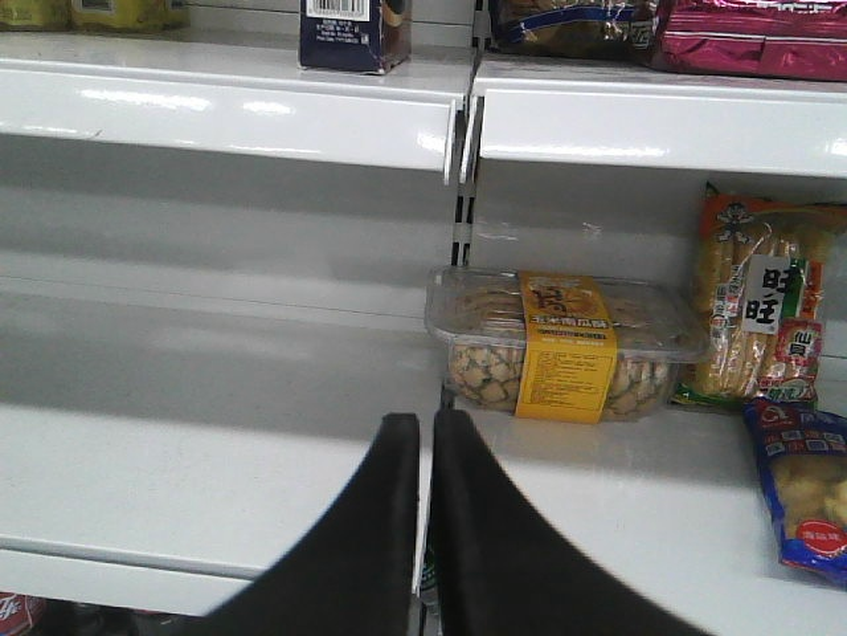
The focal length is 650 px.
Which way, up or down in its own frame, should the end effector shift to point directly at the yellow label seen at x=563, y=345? down
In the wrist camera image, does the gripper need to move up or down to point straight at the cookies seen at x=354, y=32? up
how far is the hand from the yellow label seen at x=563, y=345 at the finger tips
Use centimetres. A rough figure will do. 42 centimetres
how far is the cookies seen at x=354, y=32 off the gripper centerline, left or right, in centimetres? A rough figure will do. left by 3 centimetres
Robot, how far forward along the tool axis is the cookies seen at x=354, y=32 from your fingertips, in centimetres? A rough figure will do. 24 centimetres
